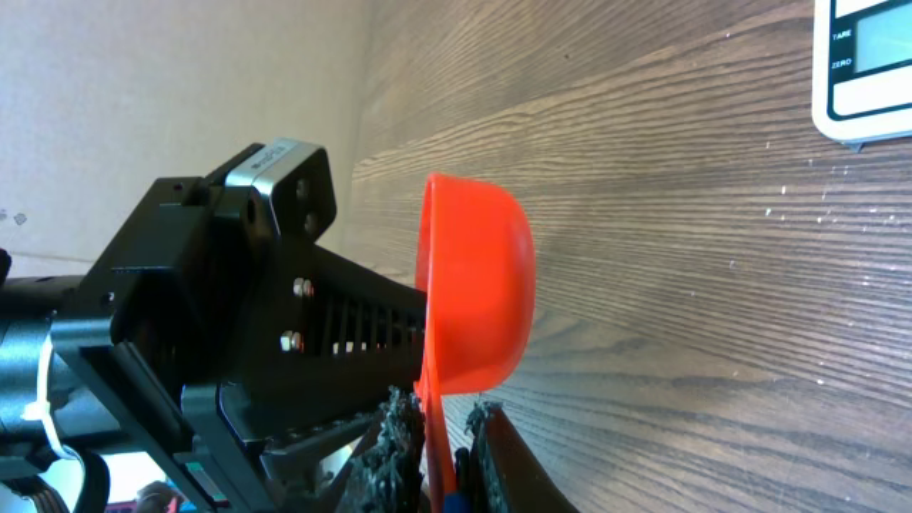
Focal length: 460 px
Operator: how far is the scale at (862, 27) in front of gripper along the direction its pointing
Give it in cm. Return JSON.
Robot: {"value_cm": 11.5}
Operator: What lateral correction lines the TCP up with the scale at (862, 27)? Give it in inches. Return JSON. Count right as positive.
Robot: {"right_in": 5.8}
